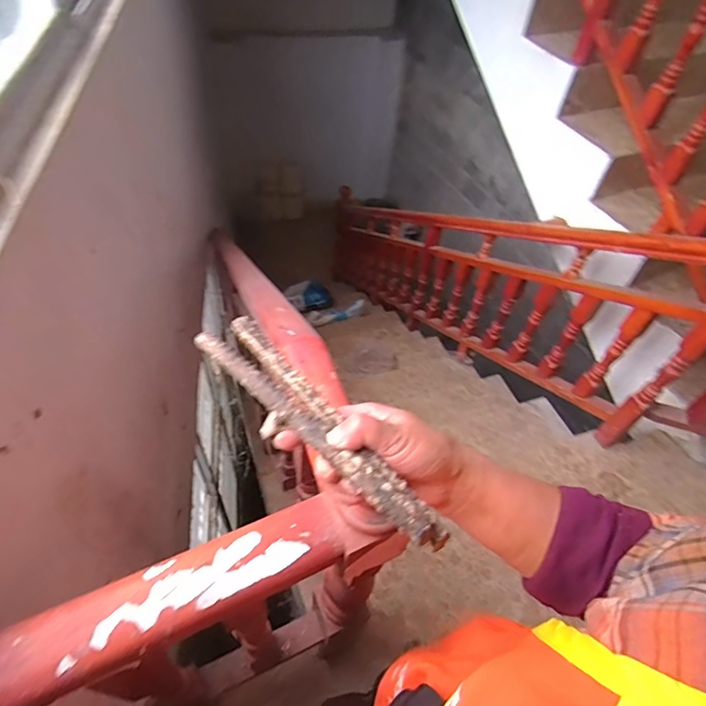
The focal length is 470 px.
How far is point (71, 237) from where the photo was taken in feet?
3.368

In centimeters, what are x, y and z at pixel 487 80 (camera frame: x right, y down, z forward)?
(57.2, -115.7, 201.2)

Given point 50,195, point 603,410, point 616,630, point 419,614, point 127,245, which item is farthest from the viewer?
point 603,410

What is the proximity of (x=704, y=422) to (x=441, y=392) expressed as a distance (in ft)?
3.265

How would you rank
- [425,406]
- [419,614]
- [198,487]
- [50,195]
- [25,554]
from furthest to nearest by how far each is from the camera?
[198,487]
[425,406]
[419,614]
[50,195]
[25,554]

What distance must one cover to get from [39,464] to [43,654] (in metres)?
0.310

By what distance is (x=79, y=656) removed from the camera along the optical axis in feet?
1.498

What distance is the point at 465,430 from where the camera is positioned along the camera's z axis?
183.3 cm

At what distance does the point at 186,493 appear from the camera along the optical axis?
5.366 ft

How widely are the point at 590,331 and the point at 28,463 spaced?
1.694 meters

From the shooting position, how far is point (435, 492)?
35.9cm

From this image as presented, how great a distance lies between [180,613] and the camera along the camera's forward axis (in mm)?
493

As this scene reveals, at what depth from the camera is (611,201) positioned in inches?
71.18

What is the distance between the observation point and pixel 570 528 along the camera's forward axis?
349mm

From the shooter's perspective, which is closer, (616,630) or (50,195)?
(616,630)

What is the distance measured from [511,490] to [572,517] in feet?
0.157

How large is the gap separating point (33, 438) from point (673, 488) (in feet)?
5.633

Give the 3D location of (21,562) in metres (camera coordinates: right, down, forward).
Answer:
(-0.439, 0.278, 0.627)

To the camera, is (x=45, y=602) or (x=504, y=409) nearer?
(x=45, y=602)

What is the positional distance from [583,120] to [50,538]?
2132 mm

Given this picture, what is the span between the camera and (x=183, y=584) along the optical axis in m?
0.505

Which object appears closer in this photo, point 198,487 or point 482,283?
point 482,283

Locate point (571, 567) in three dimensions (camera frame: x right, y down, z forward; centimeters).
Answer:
(16.1, 15.8, 34.8)
